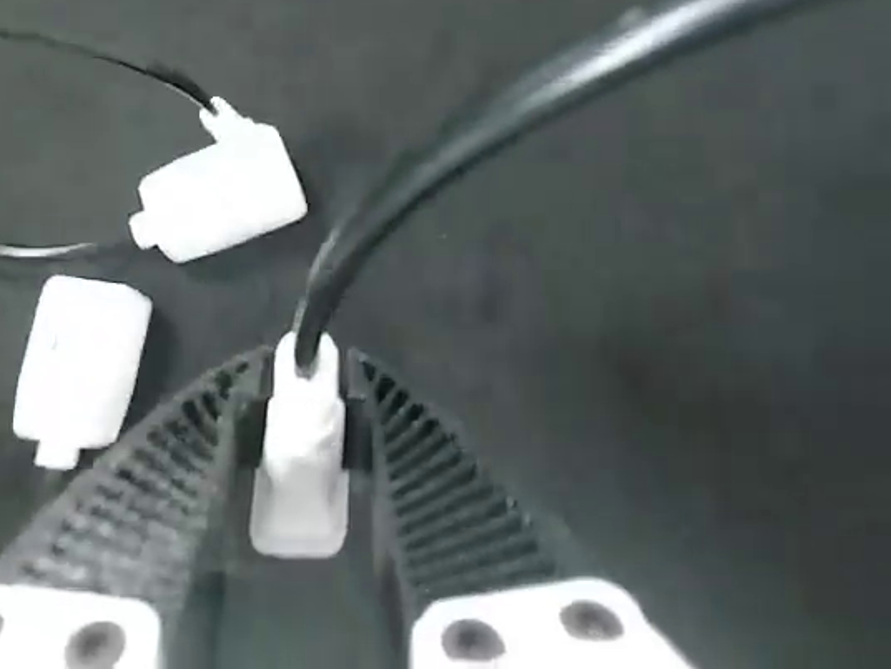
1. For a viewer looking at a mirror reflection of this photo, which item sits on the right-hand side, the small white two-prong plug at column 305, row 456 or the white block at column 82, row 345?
The white block.
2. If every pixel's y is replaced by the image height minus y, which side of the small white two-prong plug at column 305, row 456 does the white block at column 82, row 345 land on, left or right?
Left.
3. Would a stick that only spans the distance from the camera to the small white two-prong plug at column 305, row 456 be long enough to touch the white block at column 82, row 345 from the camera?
No.
